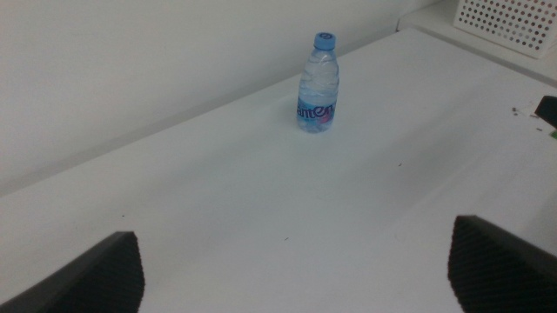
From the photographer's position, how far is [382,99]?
72.8cm

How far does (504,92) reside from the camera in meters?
0.775

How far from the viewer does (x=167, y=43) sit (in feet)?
2.074

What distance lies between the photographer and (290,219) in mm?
536

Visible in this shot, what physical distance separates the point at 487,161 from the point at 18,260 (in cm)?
67.8

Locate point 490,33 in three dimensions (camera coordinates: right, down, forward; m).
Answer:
(0.497, -0.300, 0.947)

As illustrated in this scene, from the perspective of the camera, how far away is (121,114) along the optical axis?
2.144ft

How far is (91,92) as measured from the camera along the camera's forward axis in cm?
60.1

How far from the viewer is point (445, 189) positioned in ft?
1.908

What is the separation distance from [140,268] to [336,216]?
1.432ft

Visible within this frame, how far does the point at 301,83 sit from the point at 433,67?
0.350 m

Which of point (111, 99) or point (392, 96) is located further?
point (392, 96)

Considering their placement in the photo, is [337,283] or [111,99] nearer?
[337,283]

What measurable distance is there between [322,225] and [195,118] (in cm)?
30.4

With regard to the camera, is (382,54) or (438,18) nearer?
(382,54)

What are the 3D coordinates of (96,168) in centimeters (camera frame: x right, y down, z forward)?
(-28.1, 1.4, 59.5)

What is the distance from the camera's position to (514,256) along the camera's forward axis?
3.50 inches
